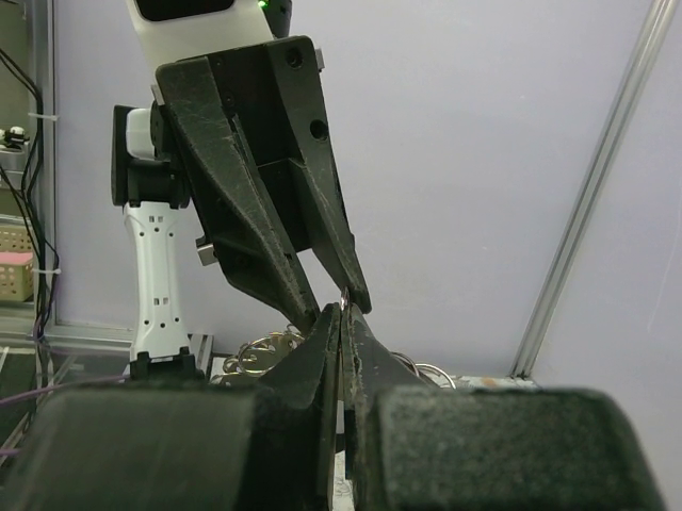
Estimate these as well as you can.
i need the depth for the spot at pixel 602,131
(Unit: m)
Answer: about 0.849 meters
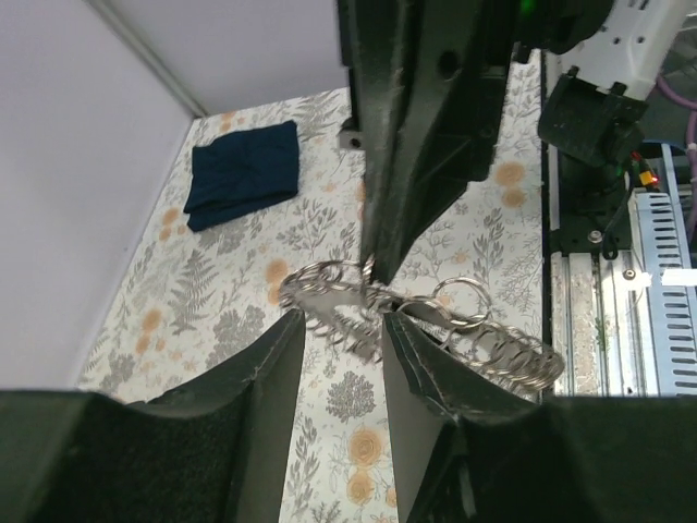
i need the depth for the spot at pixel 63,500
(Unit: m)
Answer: about 0.033 meters
